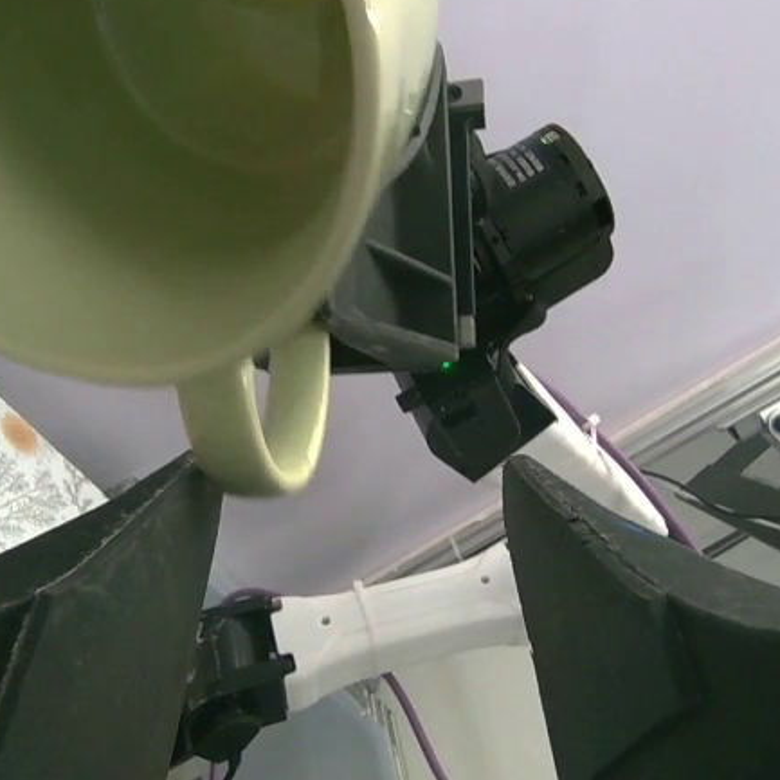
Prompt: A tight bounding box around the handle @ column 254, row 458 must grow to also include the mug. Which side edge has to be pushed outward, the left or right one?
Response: Left

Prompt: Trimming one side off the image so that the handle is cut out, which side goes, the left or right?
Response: Left

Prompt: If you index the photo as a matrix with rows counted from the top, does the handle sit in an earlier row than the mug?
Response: No

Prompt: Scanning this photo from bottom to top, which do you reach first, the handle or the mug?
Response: The handle

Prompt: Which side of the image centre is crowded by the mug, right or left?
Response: Left

